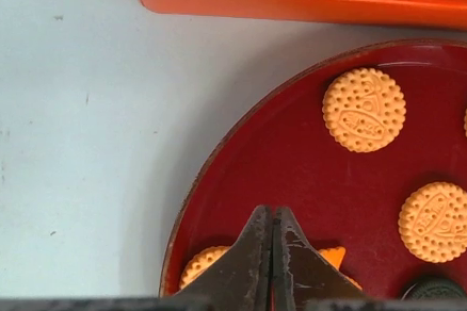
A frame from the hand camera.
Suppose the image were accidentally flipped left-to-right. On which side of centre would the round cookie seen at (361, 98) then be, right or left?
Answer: left
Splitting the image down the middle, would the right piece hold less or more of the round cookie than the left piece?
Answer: more
